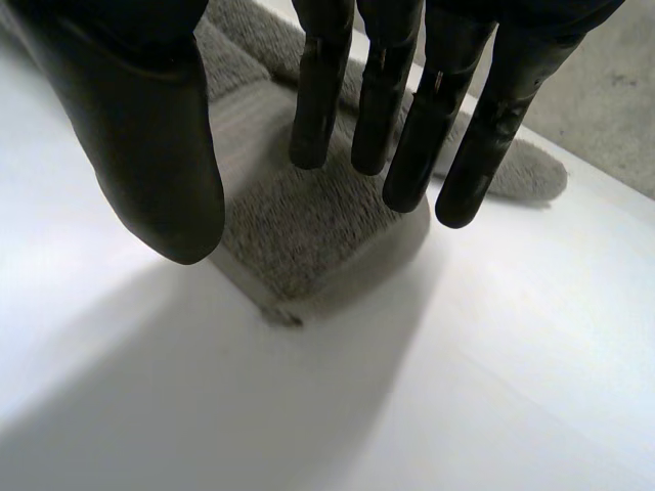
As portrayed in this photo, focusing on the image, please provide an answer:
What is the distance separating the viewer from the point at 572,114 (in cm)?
56.9

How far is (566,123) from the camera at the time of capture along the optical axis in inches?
22.73

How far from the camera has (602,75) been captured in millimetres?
536

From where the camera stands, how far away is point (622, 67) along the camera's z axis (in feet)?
1.714

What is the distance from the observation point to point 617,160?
569mm

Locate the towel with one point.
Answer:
[298, 226]
